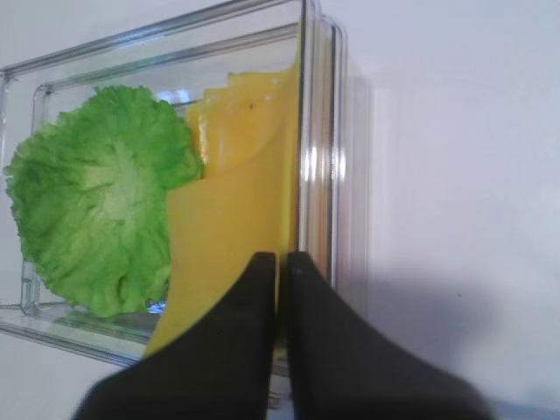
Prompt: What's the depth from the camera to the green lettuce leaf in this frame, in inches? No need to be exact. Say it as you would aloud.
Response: nine inches

